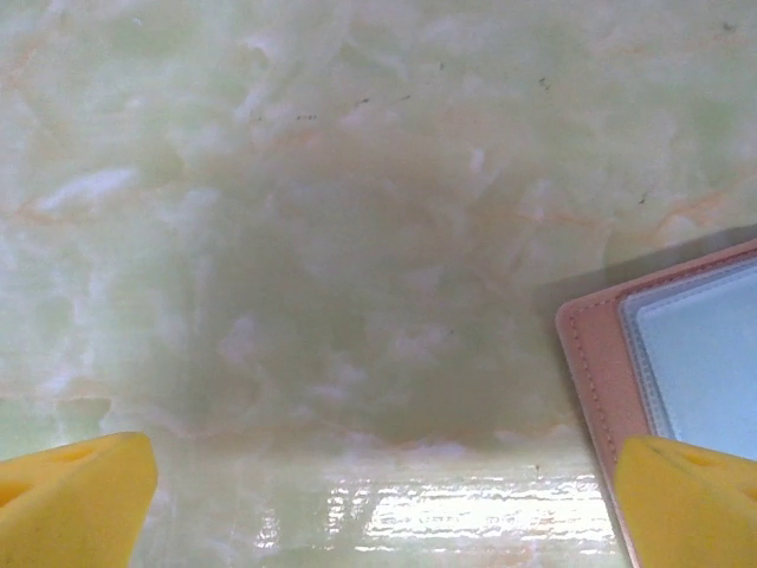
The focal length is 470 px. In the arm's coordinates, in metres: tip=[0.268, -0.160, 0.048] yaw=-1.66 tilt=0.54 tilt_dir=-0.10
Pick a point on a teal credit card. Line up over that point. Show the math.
Teal credit card: at (690, 328)
Spot straight below the gripper: (383, 393)
Gap right in the picture ≈ 0.080 m
Gap up in the picture ≈ 0.019 m
Picture right, in the arm's axes = (cos(yaw), sin(yaw)) = (cos(-1.66), sin(-1.66)) = (-0.089, -0.996)
Picture up, in the arm's axes = (-sin(yaw), cos(yaw)) = (0.996, -0.089)
Move = gap right * picture right + gap up * picture up = 0.080 * (-0.089, -0.996) + 0.019 * (0.996, -0.089) = (0.012, -0.081) m
Goal = tip + move = (0.268, -0.160) + (0.012, -0.081) = (0.280, -0.241) m
Distance to move = sqrt(0.012^2 + (-0.081)^2) = 0.082 m
Lined up to begin with (within 0.02 m)? 0.082 >= 0.02, so no
